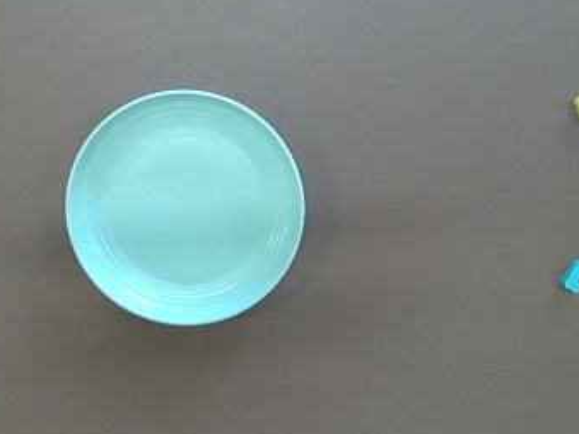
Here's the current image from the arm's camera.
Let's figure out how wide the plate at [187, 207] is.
19.8 centimetres.
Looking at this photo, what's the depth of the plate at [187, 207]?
56.9 centimetres.
